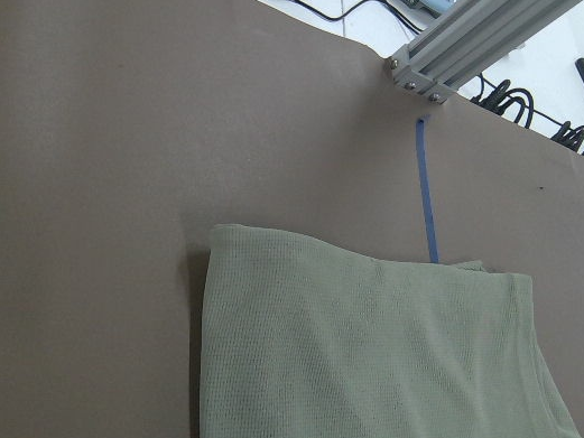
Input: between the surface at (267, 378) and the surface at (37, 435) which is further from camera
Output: surface at (267, 378)
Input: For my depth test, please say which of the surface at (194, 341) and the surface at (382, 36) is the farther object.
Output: surface at (382, 36)
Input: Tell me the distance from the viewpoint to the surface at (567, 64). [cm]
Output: 106.5
